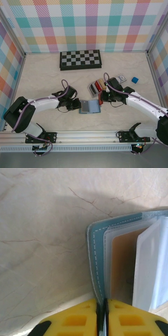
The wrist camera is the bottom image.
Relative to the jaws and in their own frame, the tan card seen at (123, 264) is 1 centimetre to the right, 2 centimetres up and 2 centimetres forward.
